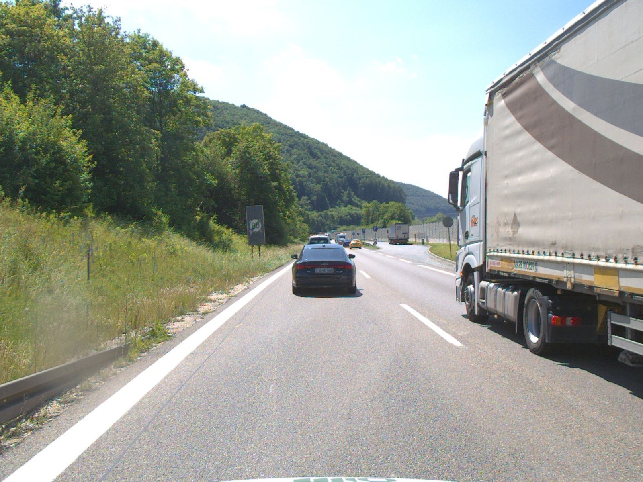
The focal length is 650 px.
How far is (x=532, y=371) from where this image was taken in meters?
7.85

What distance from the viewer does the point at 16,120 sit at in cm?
2624

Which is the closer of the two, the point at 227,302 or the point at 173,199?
the point at 227,302

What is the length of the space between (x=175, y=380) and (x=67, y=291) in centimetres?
805

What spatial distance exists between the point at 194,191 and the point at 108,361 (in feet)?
124

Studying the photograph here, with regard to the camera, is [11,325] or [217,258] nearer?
[11,325]

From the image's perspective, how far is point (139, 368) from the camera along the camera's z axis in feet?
25.6

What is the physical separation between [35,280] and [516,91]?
9959mm

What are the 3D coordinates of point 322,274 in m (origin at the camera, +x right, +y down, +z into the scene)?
(0.03, 0.88, 17.85)

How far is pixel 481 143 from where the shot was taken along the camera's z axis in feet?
39.9

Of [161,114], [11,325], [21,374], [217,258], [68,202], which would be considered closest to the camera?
[21,374]

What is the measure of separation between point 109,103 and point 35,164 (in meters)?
10.9

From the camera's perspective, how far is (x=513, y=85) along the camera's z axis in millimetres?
9809

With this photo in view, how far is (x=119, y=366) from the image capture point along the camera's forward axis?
790 centimetres

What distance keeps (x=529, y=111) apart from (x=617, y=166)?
250 centimetres

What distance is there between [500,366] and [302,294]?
11.3 m

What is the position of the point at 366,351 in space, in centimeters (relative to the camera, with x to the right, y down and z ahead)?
(63, 149, 918)

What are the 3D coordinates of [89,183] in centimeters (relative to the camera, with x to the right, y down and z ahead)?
(-1044, -246, 2895)

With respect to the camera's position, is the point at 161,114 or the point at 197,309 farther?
the point at 161,114

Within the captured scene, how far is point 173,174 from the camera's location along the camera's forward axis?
47.4 m

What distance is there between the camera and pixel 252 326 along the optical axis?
38.7 ft

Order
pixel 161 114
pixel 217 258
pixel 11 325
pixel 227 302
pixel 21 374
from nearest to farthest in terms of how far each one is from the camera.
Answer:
pixel 21 374
pixel 11 325
pixel 227 302
pixel 217 258
pixel 161 114

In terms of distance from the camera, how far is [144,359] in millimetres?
8511
